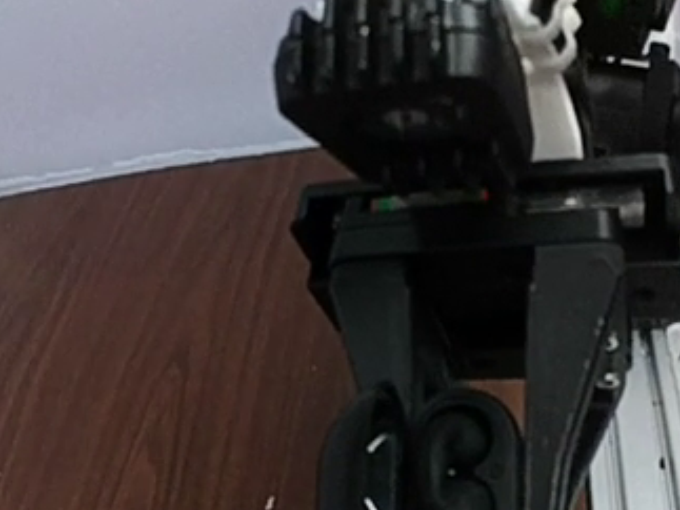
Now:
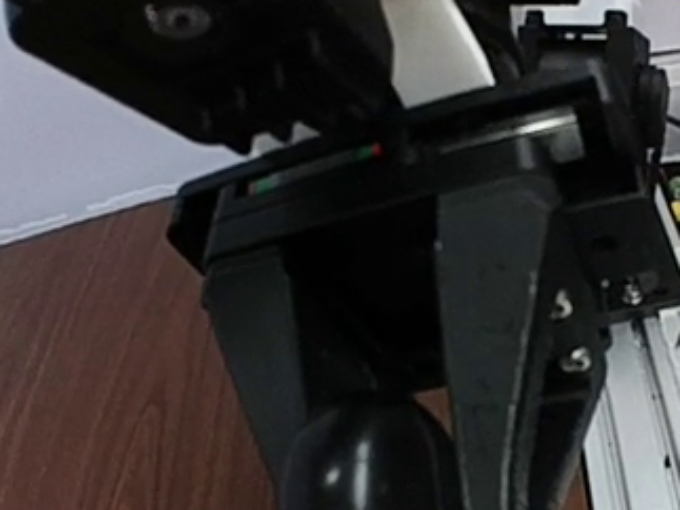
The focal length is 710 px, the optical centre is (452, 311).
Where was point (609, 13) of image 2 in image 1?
[653, 46]
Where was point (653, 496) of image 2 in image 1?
[647, 493]
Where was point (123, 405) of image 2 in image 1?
[145, 361]
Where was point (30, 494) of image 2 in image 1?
[47, 439]
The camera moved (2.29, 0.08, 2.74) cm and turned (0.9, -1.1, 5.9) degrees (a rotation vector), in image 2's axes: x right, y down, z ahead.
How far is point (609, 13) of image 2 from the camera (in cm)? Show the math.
Same point in image 1: (653, 46)
Lens distortion: too large to triangulate
Depth by eye ~ 35.1 cm
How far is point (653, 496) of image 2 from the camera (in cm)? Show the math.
Same point in image 1: (647, 493)
Lens distortion: too large to triangulate
Depth by eye ~ 33.9 cm
